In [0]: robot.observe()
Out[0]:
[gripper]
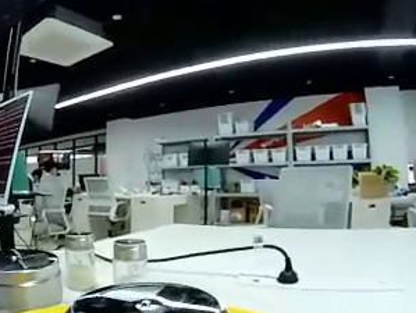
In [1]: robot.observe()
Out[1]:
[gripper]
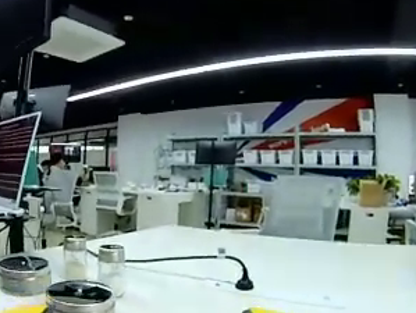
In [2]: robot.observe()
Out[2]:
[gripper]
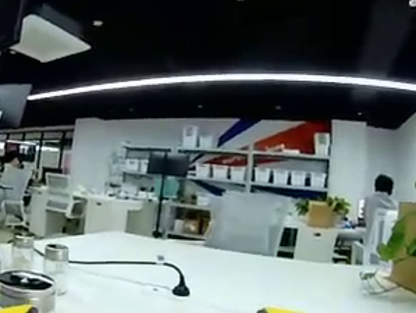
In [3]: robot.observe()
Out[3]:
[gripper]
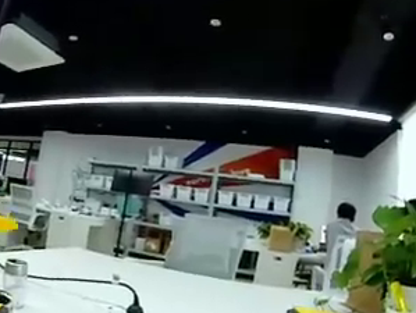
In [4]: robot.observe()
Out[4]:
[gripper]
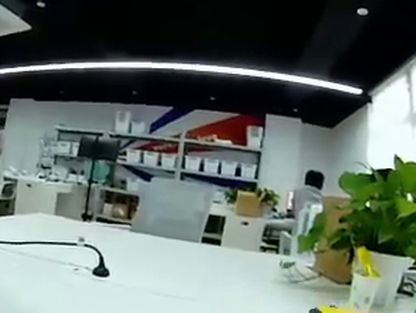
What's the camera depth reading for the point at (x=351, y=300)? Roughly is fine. Around 2 feet
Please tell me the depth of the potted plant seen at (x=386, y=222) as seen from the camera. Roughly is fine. Around 2 feet
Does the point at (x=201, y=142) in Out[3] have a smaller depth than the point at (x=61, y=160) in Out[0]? Nope
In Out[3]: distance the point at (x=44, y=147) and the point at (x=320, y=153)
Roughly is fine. Around 17 feet
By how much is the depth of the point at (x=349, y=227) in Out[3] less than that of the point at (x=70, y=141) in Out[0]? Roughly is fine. 8 feet
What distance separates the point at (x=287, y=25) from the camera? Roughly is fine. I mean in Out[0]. Around 10 feet
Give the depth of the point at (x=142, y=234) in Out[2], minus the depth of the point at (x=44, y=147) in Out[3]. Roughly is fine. -3 feet
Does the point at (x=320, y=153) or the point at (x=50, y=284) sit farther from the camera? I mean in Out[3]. The point at (x=320, y=153)
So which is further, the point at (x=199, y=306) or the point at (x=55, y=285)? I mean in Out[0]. The point at (x=55, y=285)
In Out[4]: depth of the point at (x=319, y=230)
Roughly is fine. Around 2 feet
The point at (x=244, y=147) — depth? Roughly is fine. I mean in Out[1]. Around 18 feet
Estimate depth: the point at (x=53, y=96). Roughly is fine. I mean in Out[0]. Around 6 feet
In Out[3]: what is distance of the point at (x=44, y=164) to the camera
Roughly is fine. Around 16 feet
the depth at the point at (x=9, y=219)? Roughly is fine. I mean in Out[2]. Around 8 feet
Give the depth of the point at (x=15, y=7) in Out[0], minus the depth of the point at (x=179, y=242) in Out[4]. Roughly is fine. -2 feet
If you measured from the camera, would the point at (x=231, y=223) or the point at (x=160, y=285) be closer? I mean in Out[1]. The point at (x=160, y=285)
